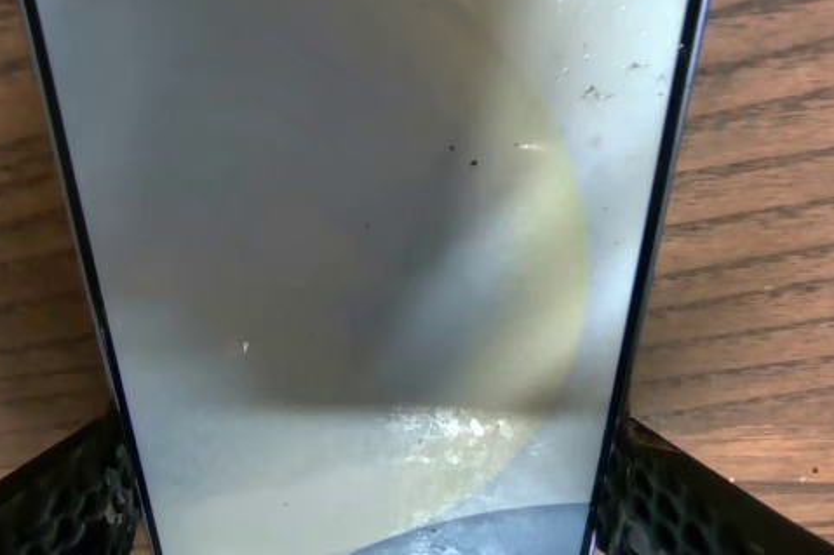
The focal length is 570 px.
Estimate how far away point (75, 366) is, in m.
0.09
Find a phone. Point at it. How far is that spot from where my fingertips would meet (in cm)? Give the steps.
Where the fingertips would meet: pixel (369, 442), depth ≈ 9.5 cm
Phone: pixel (368, 108), depth ≈ 6.4 cm
Forward = object depth - fingertip depth = 6.4 - 9.5 = -3.1 cm
Right of the fingertips ≈ 0.0 cm
Down from the fingertips ≈ -4.9 cm
Straight-line distance = √(forward² + right² + down²) = √((-3.1)² + 0.0² + (-4.9)²) = 5.8 cm
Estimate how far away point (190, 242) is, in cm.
7.2
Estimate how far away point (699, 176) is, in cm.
7.8
